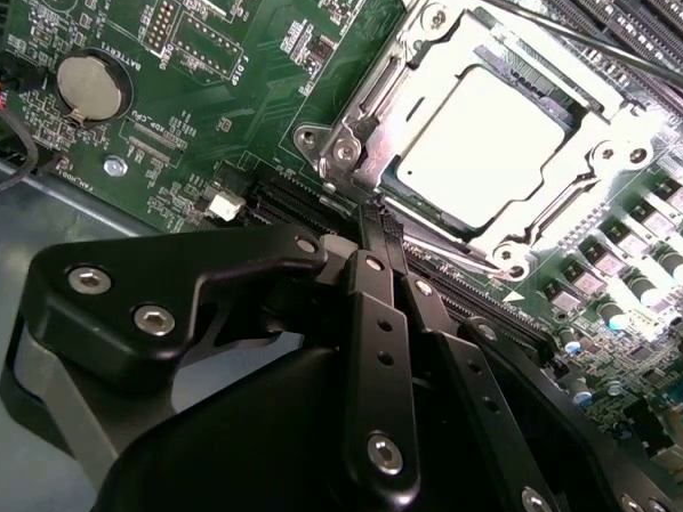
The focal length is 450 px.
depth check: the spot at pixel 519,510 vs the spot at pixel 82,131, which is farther spot at pixel 82,131
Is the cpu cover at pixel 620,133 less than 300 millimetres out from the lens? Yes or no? yes
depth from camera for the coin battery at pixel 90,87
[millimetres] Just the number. 139
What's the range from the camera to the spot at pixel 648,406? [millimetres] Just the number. 205
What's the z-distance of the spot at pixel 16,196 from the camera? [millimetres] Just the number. 149
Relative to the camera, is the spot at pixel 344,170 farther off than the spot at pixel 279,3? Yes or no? yes
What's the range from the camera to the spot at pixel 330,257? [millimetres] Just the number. 122
